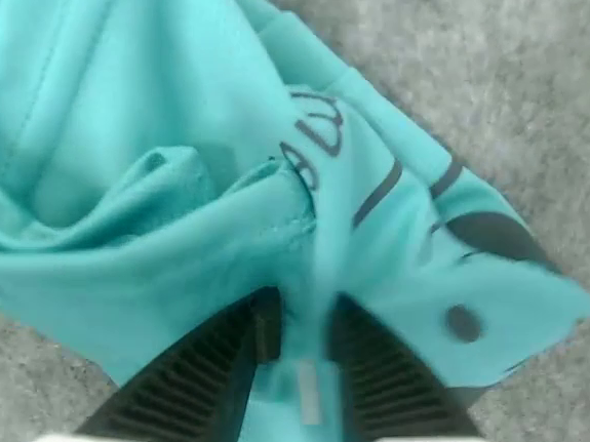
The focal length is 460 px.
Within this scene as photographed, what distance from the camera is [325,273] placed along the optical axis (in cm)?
12.1

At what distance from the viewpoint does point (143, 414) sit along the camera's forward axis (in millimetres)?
84

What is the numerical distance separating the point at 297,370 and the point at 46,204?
0.264ft

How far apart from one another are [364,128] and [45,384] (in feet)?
0.43

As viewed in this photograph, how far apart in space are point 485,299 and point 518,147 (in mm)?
45

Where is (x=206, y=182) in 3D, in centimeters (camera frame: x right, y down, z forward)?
(-2.1, -0.9, 11.3)

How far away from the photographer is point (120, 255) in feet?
0.37

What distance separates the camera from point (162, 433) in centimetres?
8.1

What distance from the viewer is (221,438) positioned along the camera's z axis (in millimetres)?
87

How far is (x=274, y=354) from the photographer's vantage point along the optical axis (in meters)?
0.12

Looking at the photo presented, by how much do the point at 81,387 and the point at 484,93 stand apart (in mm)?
155

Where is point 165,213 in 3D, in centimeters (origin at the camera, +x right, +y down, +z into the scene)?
(-3.2, -0.2, 11.4)

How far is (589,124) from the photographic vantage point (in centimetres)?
13.0

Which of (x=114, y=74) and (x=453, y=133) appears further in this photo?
(x=453, y=133)

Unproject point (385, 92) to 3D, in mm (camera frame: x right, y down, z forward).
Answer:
(25, -36, 129)

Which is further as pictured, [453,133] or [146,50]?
[453,133]

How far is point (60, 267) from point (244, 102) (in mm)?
59

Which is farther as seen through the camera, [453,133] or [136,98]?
[453,133]

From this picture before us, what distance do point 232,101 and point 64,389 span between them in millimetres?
114

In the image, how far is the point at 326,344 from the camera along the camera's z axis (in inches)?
4.95

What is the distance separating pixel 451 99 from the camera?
0.13 meters
